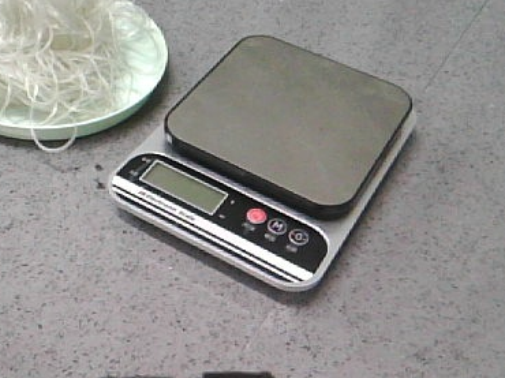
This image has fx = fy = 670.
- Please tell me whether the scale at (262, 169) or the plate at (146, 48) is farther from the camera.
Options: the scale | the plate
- the plate
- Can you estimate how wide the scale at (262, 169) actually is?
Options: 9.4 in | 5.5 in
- 5.5 in
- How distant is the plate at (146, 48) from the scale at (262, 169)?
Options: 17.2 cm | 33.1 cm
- 17.2 cm
